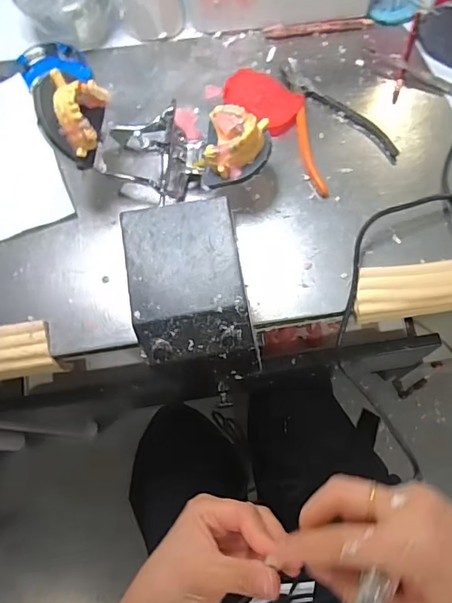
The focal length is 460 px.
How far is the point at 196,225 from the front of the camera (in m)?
0.355

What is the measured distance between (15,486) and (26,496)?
3.7 centimetres

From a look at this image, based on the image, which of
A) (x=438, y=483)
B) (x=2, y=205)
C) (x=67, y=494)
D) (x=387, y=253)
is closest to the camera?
(x=387, y=253)

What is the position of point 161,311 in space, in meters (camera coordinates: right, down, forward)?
(-0.044, 0.008, 0.337)

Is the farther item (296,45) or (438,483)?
(438,483)

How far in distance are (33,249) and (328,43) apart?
0.366 m

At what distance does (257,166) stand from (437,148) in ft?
0.609

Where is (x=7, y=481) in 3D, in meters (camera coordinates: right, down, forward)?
(-0.521, 0.441, 1.151)

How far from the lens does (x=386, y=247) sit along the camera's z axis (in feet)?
1.393

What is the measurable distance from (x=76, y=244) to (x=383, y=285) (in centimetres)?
28.7

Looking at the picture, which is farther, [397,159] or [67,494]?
[67,494]

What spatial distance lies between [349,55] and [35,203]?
0.351m

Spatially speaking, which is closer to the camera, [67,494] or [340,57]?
[340,57]

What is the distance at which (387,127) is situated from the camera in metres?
0.462

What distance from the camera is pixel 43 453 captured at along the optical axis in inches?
46.00

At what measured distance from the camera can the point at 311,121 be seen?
0.471 meters

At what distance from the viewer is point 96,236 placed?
0.457 m

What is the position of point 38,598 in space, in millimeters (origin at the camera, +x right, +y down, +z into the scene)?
(-453, 731, 1127)

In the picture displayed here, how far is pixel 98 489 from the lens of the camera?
47.24 inches

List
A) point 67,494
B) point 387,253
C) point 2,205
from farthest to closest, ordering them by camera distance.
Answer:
point 67,494
point 2,205
point 387,253

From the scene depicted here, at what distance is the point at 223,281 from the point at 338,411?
37.3cm

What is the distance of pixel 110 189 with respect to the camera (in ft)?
1.536

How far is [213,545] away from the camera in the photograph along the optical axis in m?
0.297
